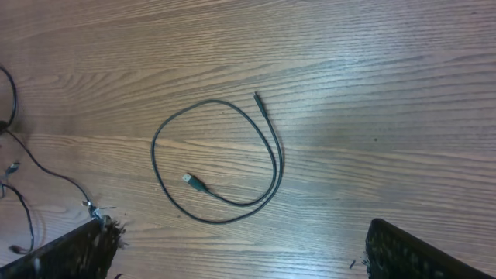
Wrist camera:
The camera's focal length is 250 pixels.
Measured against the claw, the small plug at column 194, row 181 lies left.
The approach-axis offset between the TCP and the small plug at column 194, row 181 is 28.4 centimeters.
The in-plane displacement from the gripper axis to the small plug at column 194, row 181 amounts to 8.9 centimeters left and 17.2 centimeters down.
